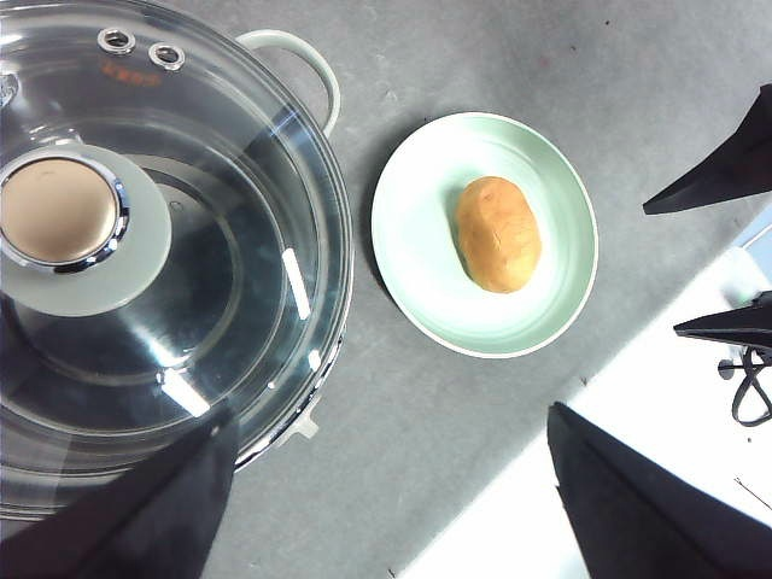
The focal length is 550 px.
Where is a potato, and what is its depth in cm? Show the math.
Location: (499, 241)
Edges: (483, 177), (512, 290)
Apparent span = √((512 − 483)² + (290 − 177)²) = 117 px
Real span ≈ 9.4 cm
Depth = focal length × real span / apparent span = 550 × 9.4 / 117 = 44.2 cm
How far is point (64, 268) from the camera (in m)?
0.198
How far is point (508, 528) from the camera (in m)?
0.440
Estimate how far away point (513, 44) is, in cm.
51.0
